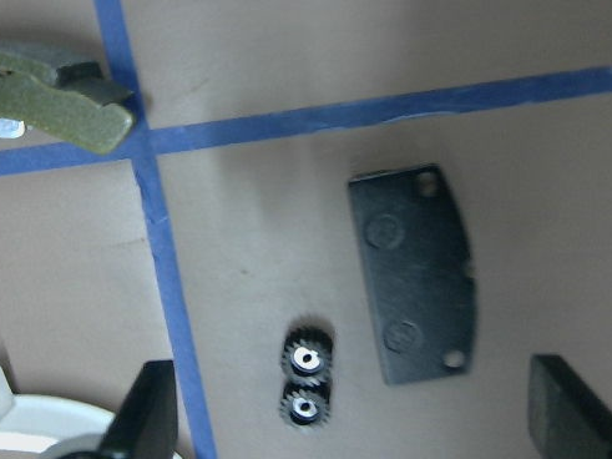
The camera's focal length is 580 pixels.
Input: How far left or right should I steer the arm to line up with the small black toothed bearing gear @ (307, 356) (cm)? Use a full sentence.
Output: The lateral shift required before the jaws line up with the small black toothed bearing gear @ (307, 356) is 1.2cm left.
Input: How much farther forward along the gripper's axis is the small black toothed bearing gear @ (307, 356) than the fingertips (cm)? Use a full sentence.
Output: Looking down the gripper's axis, the fingertips are behind the small black toothed bearing gear @ (307, 356) by 7.5cm.
